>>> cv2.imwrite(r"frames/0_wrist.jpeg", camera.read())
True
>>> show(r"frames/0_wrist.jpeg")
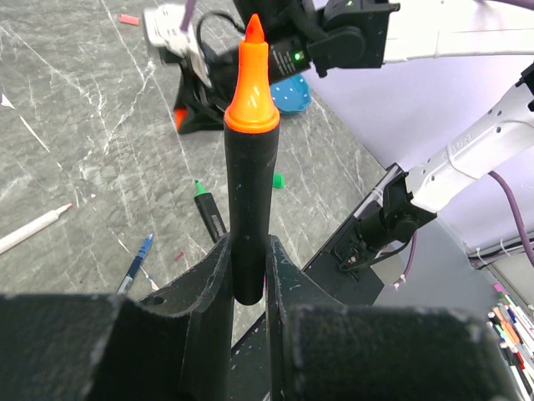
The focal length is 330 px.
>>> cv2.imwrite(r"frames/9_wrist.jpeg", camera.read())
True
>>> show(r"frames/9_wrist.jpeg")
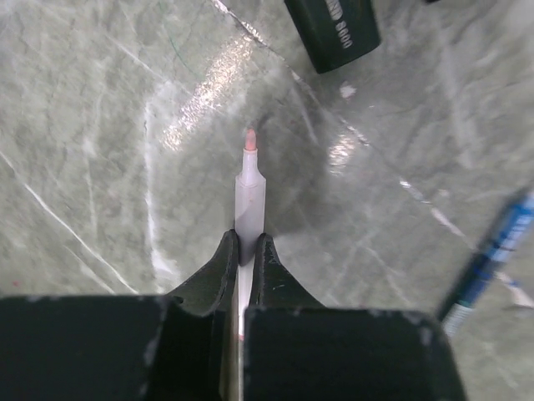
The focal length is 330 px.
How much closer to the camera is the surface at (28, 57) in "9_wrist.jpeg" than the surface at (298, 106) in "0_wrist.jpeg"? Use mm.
582 mm.

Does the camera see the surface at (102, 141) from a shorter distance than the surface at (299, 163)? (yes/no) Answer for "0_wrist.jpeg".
Yes.

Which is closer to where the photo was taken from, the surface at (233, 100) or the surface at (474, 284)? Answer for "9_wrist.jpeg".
The surface at (233, 100).

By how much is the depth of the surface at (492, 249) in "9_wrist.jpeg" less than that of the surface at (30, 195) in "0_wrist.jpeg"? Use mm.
225 mm.

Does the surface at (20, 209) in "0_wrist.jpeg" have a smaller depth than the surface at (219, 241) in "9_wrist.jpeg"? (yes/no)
No.

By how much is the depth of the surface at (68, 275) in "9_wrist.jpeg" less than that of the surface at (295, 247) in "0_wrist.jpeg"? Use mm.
349 mm.

